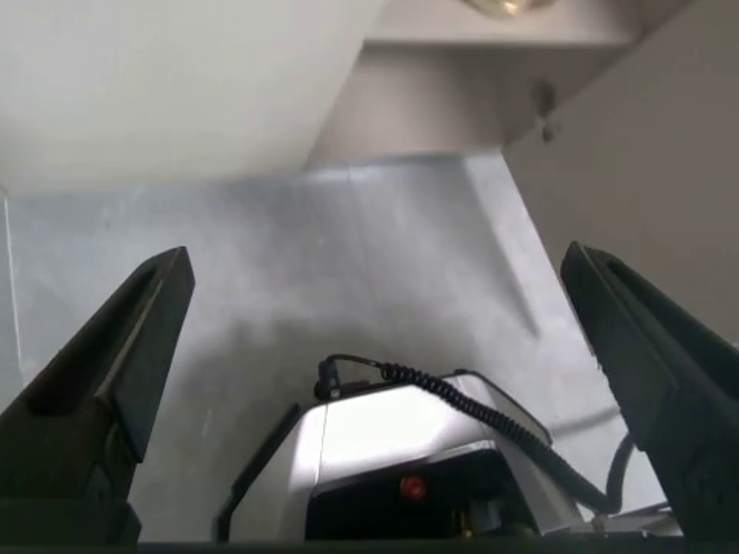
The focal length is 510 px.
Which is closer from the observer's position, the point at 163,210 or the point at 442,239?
the point at 163,210

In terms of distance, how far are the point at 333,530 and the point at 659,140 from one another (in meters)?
0.633

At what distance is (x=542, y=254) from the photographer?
3.440 feet

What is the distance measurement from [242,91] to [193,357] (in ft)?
1.415

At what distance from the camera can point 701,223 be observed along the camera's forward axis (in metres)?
0.658

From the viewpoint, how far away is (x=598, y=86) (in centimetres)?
72.2

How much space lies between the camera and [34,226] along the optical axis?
28.44 inches

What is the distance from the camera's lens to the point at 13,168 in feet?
1.829

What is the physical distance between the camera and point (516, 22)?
57.6cm

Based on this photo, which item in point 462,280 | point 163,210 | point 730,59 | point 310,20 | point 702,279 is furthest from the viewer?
point 462,280

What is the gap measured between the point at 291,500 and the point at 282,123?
0.444 meters

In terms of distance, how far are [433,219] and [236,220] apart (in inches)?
14.72

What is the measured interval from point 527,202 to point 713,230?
1.017ft

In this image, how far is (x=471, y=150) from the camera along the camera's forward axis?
88.7cm

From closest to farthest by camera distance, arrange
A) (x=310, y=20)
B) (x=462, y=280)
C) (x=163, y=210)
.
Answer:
(x=310, y=20) → (x=163, y=210) → (x=462, y=280)

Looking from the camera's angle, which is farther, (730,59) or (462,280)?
(462,280)

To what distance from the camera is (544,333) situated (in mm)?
1007

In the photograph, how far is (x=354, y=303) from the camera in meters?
0.884

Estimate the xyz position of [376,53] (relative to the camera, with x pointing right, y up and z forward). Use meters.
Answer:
(0.010, 0.379, 0.852)

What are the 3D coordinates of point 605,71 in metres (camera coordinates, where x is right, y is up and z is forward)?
(0.324, 0.283, 0.704)

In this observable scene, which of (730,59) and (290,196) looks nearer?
(730,59)

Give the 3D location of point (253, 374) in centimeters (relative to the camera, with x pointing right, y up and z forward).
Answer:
(-18.9, -15.8, 79.8)

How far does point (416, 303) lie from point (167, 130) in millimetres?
528
